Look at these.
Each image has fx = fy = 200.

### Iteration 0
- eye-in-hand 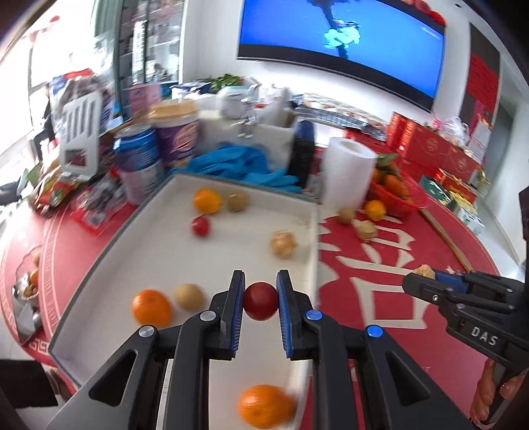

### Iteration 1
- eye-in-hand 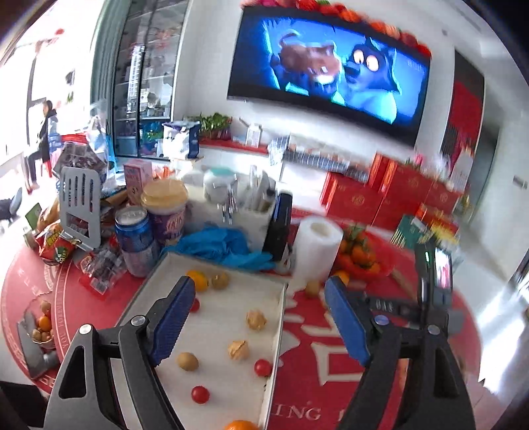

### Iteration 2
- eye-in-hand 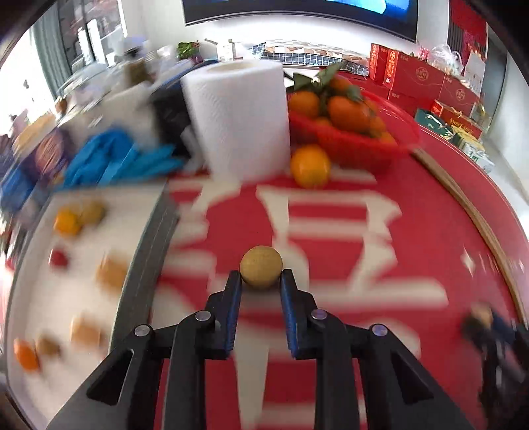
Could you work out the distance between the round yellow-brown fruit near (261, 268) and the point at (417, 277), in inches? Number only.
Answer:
4.8
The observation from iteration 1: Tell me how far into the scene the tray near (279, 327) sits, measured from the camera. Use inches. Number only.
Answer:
9.8
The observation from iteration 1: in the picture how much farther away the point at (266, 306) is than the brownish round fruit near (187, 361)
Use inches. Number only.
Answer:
4.6
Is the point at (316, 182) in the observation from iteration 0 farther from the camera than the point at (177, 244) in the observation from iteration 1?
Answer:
No
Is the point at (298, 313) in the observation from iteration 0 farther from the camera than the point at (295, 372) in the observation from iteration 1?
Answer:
No
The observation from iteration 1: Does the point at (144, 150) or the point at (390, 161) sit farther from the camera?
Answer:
point at (144, 150)
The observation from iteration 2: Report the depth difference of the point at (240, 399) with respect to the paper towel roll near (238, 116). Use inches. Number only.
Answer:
-1.8
